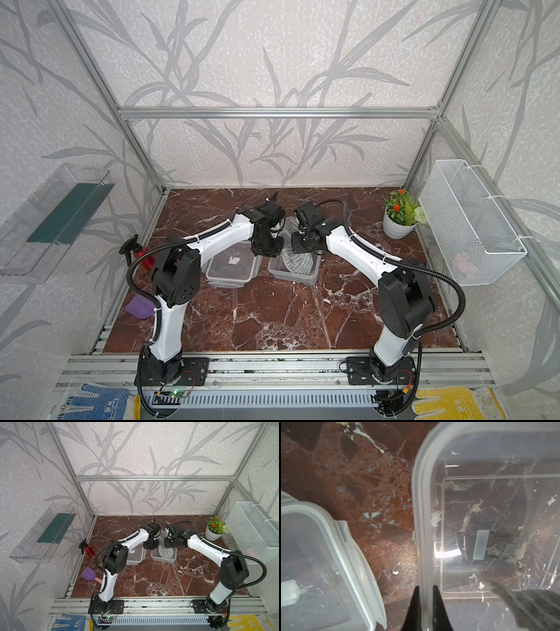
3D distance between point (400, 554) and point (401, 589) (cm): 4.9
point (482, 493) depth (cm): 12.6
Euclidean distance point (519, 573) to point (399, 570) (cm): 18.3
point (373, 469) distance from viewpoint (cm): 11.3
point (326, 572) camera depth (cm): 13.9
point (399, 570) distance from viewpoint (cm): 14.8
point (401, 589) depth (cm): 15.7
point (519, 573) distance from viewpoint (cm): 17.2
